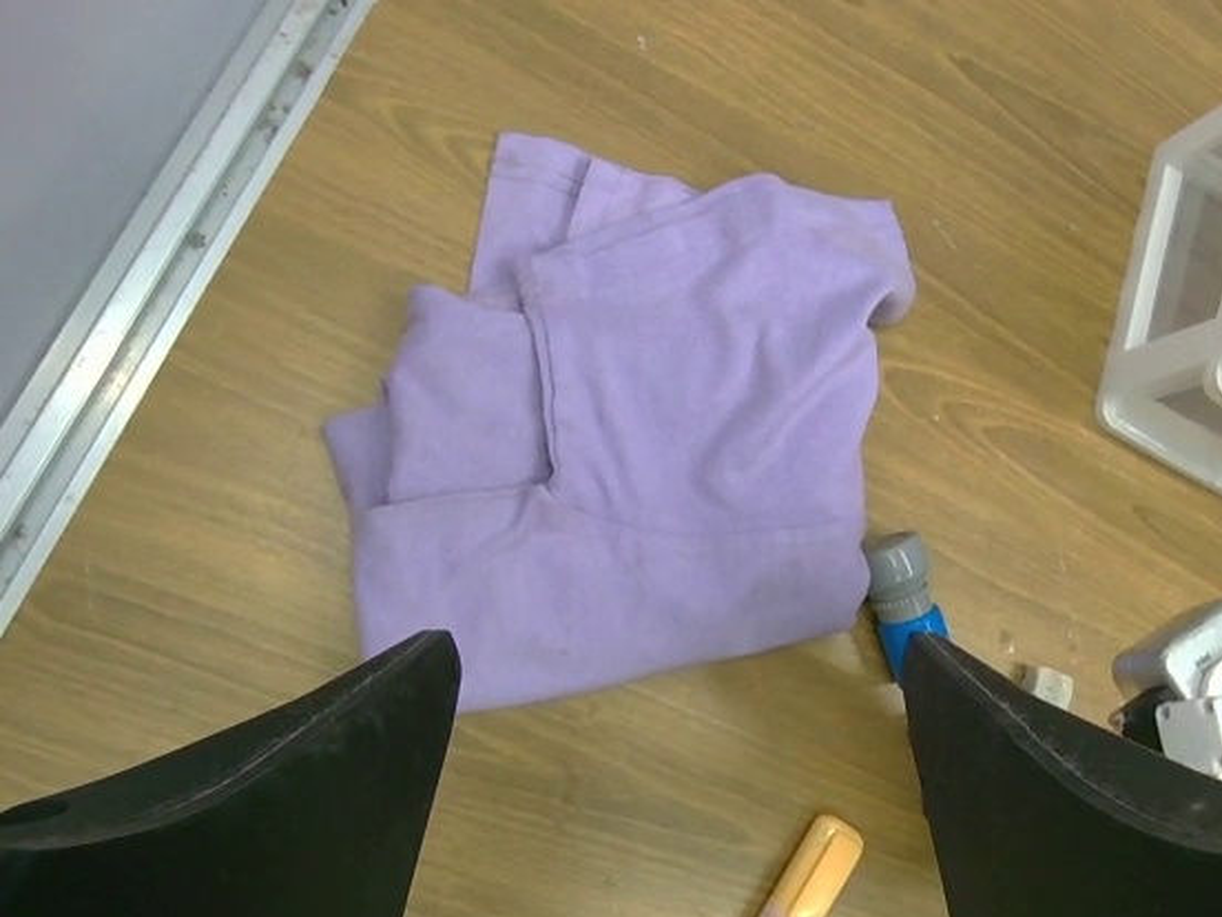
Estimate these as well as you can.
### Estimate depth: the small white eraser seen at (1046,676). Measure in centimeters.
39.9 cm.

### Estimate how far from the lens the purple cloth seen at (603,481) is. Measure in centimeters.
31.6 cm.

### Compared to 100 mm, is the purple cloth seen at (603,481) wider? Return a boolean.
True

